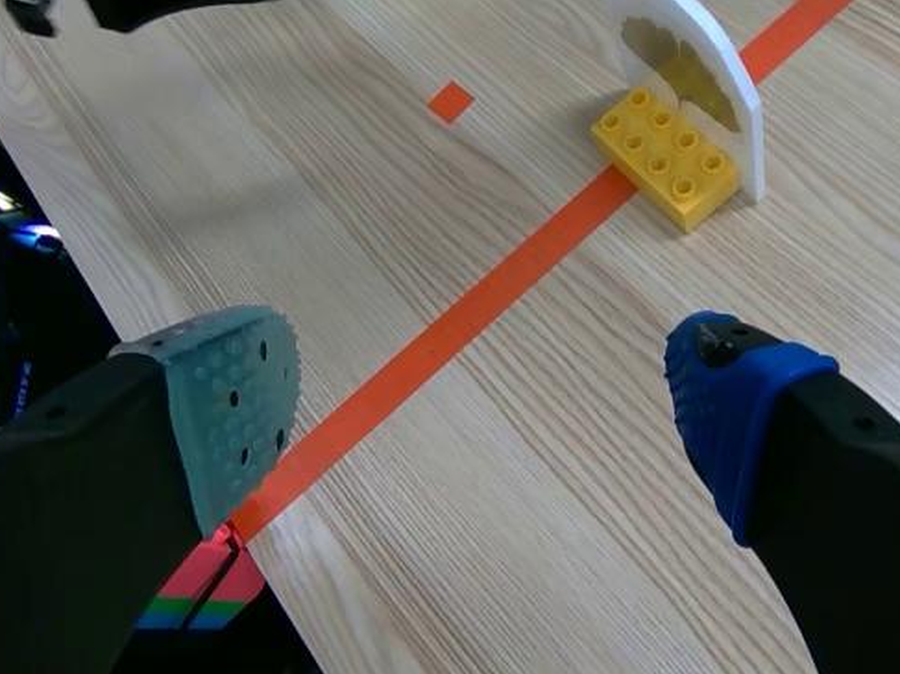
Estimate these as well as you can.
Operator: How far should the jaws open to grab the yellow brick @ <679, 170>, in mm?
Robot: 34 mm.
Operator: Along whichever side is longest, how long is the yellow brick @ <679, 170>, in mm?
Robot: 65 mm.
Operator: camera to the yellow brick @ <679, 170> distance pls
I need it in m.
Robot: 0.311 m.
